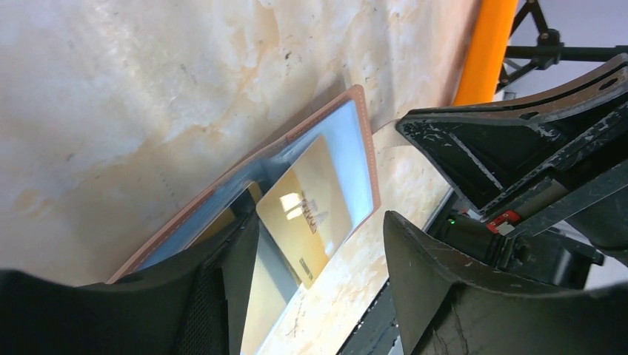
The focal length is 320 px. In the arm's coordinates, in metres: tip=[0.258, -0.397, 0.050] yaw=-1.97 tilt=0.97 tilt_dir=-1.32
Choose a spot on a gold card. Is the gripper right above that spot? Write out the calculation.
Gold card: pixel (301, 207)
Where the gripper would land: (285, 205)
Offset right in the picture ≈ 0.012 m
Offset up in the picture ≈ -0.005 m
Picture right, in the arm's axes = (cos(yaw), sin(yaw)) = (cos(-1.97), sin(-1.97)) = (-0.389, -0.921)
Picture up, in the arm's axes = (-sin(yaw), cos(yaw)) = (0.921, -0.389)
Move = offset right × picture right + offset up × picture up = 0.012 × (-0.389, -0.921) + (-0.005) × (0.921, -0.389) = (-0.009, -0.009) m
Goal = tip + move = (0.258, -0.397) + (-0.009, -0.009) = (0.249, -0.406) m
Distance to move = √((-0.009)² + (-0.009)²) = 0.013 m
Lined up (within 0.02 m)? 0.013 < 0.02, so yes
